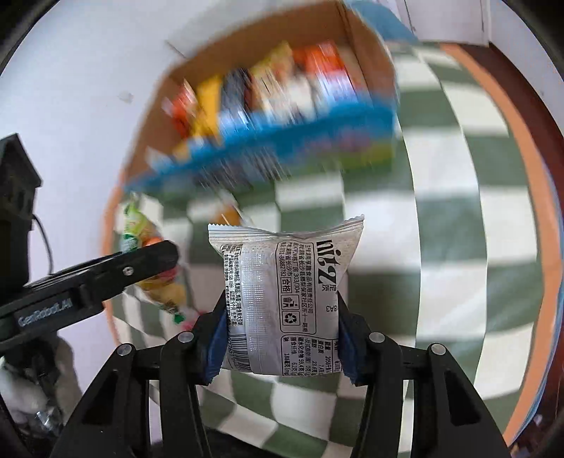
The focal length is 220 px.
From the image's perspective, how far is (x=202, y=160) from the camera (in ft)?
0.625

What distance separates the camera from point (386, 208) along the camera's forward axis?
0.666ft

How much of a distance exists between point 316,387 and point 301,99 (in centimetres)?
34.0

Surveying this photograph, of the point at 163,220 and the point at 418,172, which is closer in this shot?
the point at 418,172

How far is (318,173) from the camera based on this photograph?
0.784 feet

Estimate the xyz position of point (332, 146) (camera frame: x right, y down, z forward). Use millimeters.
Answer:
(47, -83, 179)

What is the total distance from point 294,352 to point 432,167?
21.8 centimetres

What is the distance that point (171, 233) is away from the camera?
0.329 m

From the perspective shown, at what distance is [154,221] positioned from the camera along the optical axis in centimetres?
35.2

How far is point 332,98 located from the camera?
0.220m

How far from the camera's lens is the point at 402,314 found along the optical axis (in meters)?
0.178

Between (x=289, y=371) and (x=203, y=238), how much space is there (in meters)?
0.250

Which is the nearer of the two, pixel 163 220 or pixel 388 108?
pixel 388 108

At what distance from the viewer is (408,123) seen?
7.69 inches

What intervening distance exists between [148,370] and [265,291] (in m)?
0.064

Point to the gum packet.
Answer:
[155,278]

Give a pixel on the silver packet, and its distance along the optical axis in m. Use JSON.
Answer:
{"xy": [286, 282], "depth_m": 0.099}

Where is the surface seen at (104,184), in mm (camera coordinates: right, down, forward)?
(-911, -290, 836)
